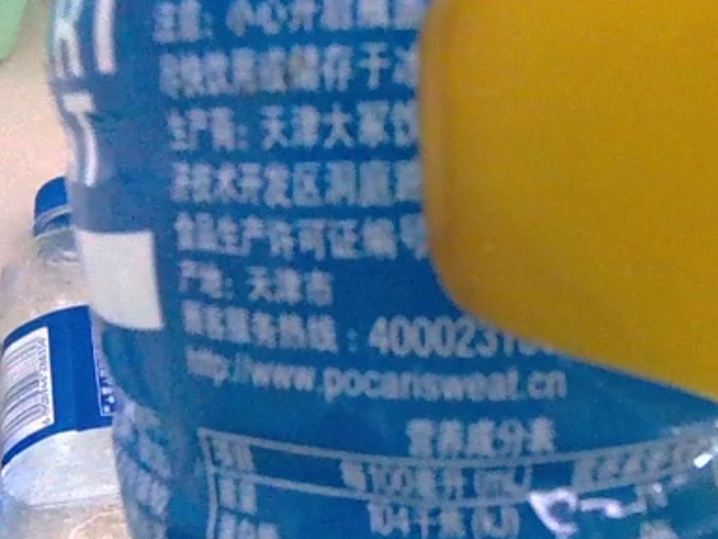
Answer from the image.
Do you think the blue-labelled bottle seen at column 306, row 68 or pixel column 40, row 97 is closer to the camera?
the blue-labelled bottle seen at column 306, row 68
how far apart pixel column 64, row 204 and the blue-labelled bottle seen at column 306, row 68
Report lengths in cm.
~24.6cm
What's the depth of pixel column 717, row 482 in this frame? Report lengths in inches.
~2.1in
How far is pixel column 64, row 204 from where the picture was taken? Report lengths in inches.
~10.8in
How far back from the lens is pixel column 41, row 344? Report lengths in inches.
~8.9in
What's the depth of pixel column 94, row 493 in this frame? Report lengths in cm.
~20.4cm
